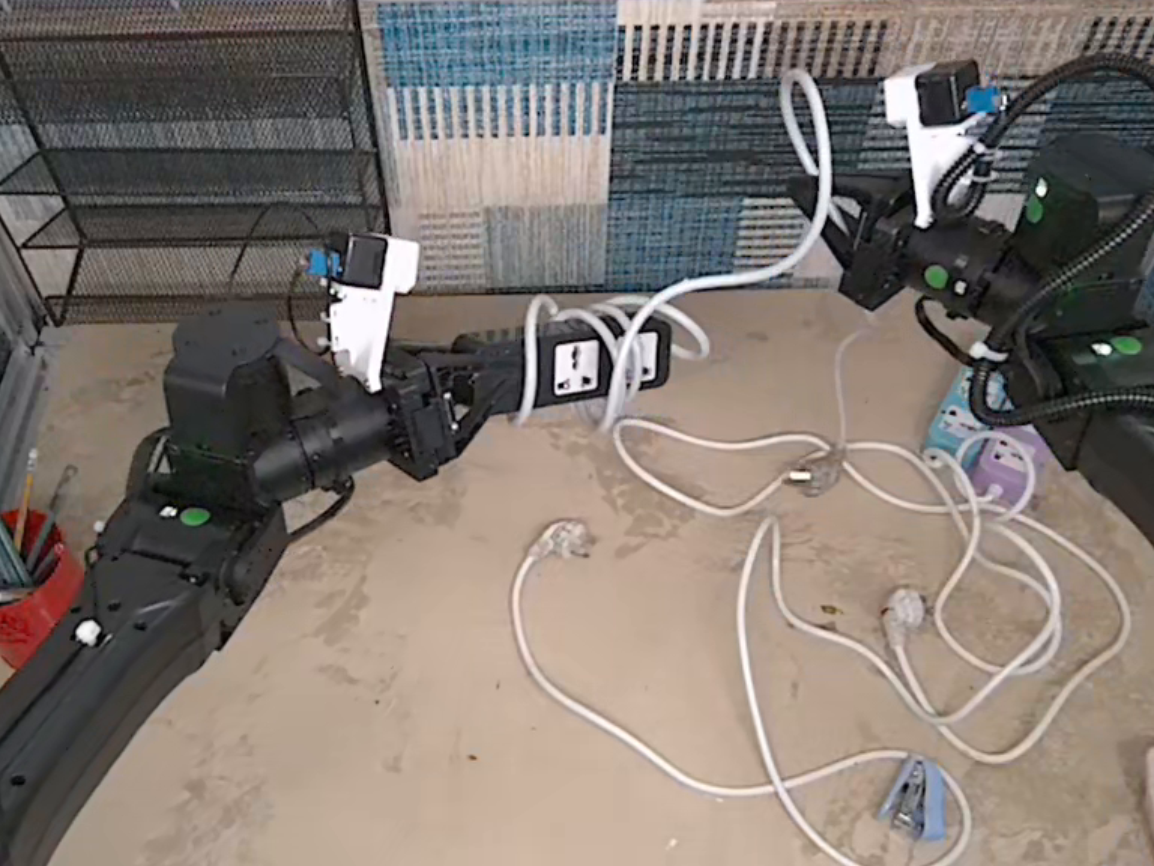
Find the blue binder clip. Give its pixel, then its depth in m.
(918, 800), 0.865 m
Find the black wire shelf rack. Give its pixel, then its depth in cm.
(102, 113), 108.3 cm
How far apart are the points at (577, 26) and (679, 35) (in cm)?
9.4
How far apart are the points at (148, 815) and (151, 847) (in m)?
0.026
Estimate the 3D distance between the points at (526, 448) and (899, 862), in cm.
48.8
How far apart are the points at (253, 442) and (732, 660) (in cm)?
46.3
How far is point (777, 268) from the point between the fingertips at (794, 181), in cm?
9.3
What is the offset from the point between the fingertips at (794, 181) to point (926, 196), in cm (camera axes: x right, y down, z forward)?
5.9, 2.7, -9.0
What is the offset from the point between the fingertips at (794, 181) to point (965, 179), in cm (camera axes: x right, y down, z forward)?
8.0, 1.9, -9.7
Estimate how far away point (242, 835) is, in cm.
87.9
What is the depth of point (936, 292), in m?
0.707
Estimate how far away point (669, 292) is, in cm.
73.2
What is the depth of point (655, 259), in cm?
124.8
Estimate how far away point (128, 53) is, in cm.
103.6
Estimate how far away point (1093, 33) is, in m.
1.037
